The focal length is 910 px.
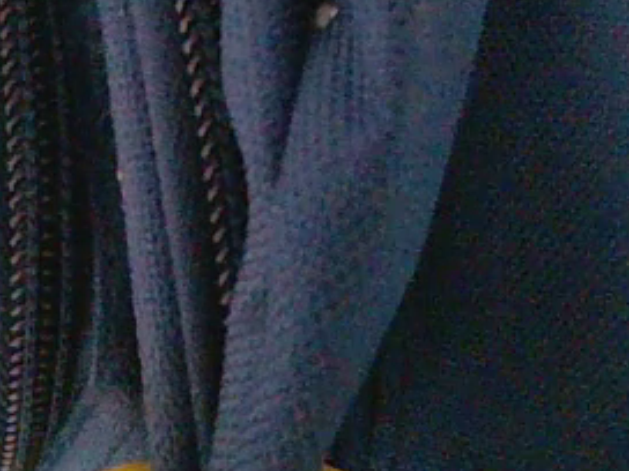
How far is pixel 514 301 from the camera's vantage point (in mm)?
96

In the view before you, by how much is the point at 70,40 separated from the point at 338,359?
48 mm

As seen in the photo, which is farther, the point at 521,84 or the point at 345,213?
the point at 521,84

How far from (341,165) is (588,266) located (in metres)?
0.042

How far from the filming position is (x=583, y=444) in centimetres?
9.8

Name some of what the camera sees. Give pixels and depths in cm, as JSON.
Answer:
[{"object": "bag", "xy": [521, 197], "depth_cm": 9.5}, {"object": "closed zipper", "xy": [17, 197], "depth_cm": 9.2}]

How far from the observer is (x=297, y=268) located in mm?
63

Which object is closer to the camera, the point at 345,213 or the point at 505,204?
the point at 345,213

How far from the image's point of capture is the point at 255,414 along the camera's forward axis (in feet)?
0.211

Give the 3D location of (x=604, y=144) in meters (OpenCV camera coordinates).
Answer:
(0.029, -0.009, 0.093)

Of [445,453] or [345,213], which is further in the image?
[445,453]

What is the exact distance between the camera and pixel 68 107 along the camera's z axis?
0.094m

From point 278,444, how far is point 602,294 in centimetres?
4.6

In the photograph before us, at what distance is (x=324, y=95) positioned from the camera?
6.3 cm

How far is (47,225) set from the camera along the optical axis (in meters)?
0.094

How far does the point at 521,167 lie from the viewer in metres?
0.094

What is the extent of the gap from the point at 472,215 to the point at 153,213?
37mm

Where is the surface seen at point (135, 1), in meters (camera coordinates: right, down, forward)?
(-0.014, -0.018, 0.068)
